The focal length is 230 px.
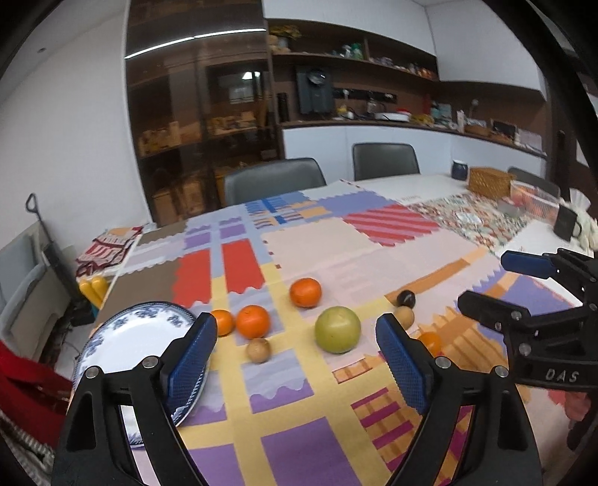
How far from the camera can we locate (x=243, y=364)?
0.221 m

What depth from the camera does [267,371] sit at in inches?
8.36

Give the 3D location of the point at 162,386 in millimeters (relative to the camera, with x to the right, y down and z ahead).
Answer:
(-47, 46, 60)

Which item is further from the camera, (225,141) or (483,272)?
(225,141)

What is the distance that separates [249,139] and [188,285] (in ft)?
3.718

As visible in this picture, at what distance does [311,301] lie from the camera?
0.275 m

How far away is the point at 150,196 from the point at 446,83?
2683mm

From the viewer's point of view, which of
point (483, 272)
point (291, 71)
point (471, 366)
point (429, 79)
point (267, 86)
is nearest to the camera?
point (471, 366)

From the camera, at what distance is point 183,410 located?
0.516 ft

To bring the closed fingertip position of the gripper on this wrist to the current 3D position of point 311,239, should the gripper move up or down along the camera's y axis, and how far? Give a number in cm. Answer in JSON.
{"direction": "up", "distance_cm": 6.5}

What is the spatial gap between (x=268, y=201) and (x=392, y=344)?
64.8cm

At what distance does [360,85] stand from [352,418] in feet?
6.729

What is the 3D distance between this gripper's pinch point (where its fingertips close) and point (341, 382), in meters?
0.116

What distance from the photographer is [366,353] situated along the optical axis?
0.218 m

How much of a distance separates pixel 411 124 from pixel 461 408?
5.734 feet

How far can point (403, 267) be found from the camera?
1.110 feet

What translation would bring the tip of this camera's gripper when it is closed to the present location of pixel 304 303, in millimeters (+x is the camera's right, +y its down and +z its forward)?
(10, 24, 143)

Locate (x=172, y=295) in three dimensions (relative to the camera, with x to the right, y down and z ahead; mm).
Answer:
(-202, 67, 333)

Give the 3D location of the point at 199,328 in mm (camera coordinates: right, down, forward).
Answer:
(-43, 33, 92)

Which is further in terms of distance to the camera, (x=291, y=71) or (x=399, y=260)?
(x=291, y=71)

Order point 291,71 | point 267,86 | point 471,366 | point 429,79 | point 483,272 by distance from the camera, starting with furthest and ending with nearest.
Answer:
point 429,79
point 291,71
point 267,86
point 483,272
point 471,366

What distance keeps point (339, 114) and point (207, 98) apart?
948 millimetres

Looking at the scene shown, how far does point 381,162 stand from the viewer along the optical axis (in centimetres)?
96.8

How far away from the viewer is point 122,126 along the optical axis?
1.023 m

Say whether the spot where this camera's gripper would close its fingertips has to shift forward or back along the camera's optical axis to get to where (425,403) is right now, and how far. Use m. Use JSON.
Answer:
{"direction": "back", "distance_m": 0.075}

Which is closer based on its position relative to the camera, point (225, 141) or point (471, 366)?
point (471, 366)

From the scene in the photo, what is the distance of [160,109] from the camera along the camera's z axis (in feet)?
3.047
